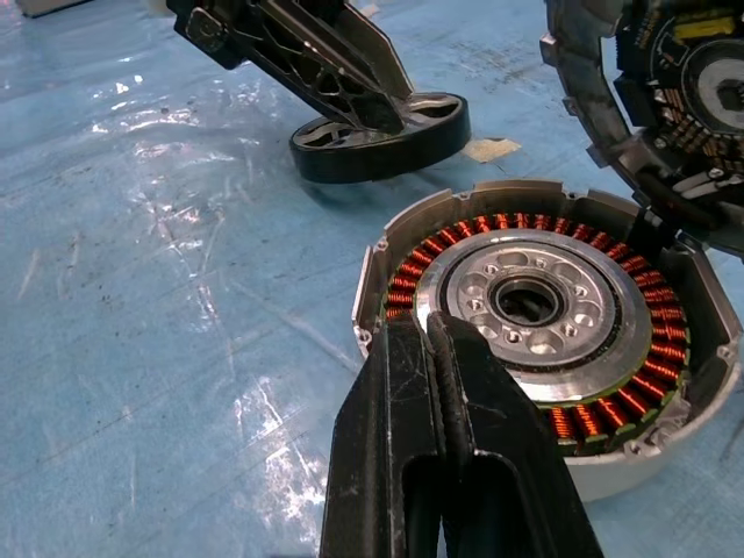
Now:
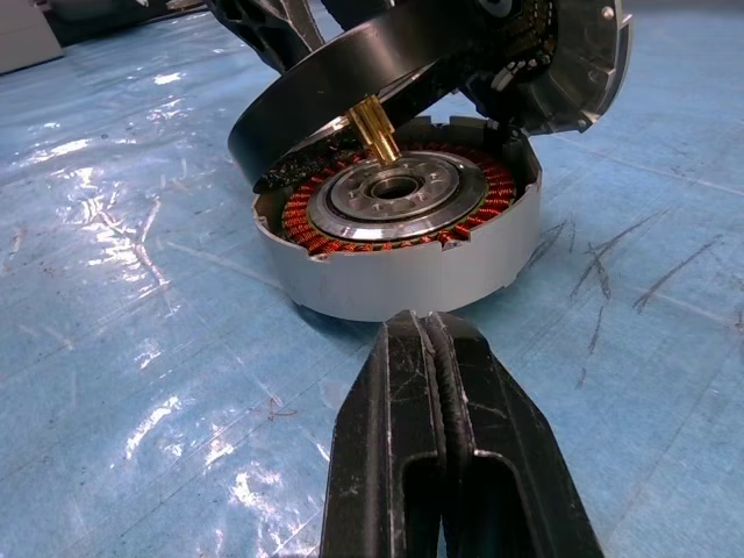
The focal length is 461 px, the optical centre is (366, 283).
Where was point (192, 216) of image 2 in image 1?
[258, 246]
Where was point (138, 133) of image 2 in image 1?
[201, 110]
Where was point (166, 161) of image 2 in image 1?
[231, 159]
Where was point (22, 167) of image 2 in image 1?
[81, 145]
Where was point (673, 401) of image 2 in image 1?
out of view
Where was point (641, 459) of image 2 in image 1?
out of view
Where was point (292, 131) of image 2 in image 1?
moved
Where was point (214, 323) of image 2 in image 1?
[284, 413]
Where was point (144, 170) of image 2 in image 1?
[207, 168]
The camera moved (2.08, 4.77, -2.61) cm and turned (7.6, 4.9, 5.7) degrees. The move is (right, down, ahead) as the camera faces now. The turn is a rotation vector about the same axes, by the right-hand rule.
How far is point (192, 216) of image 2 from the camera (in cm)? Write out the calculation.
Same point in image 1: (258, 246)
Lens distortion: small
Without the rotation = (258, 246) rotated by (-7.6, -4.9, -5.7) degrees = (215, 320)
Shift in y = 320 - 216 = 104 px
Pixels from centre = 320 - 283 = 37 px
Depth = (focal length * move down - pixels from centre * move ahead) / shift = (461 * 4.77 - 37 * (-2.61)) / 104 = (2198.97 - (-96.57)) / 104 = 2295.54 / 104 = 22.1 cm
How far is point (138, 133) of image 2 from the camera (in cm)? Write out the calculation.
Same point in image 1: (201, 110)
Lens distortion: small
Without the rotation = (201, 110) rotated by (-7.6, -4.9, -5.7) degrees = (149, 191)
Shift in y = 191 - 133 = 58 px
Pixels from centre = 191 - 283 = -92 px
Depth = (focal length * move down - pixels from centre * move ahead) / shift = (461 * 4.77 - (-92) * (-2.61)) / 58 = (2198.97 - 240.12) / 58 = 1958.85 / 58 = 33.8 cm
